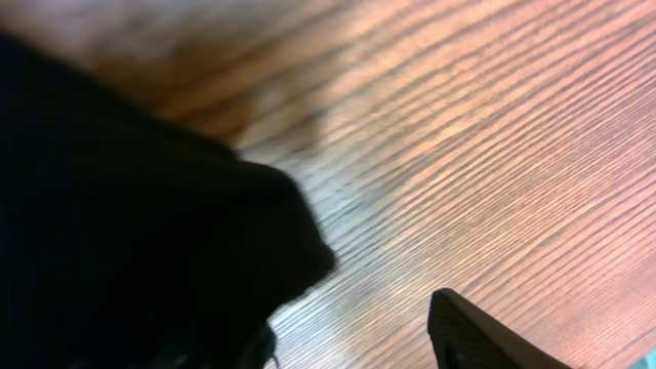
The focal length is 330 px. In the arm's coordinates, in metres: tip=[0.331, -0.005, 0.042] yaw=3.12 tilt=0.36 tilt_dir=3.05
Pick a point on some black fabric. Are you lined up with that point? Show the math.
Black fabric: pixel (160, 239)
Spot straight below the gripper: (285, 222)
Error right in the picture: about -0.045 m
Error up in the picture: about 0.003 m
Picture right, in the arm's axes = (cos(yaw), sin(yaw)) = (cos(3.12), sin(3.12)) = (-1.000, 0.022)
Picture up, in the arm's axes = (-sin(yaw), cos(yaw)) = (-0.022, -1.000)
Move = error right * picture right + error up * picture up = -0.045 * (-1.000, 0.022) + 0.003 * (-0.022, -1.000) = (0.045, -0.004) m
Target = tip + move = (0.331, -0.005) + (0.045, -0.004) = (0.376, -0.009) m
Distance to move = sqrt(0.045^2 + (-0.004)^2) = 0.045 m
Lined up (within 0.02 m)? 0.045 >= 0.02, so no
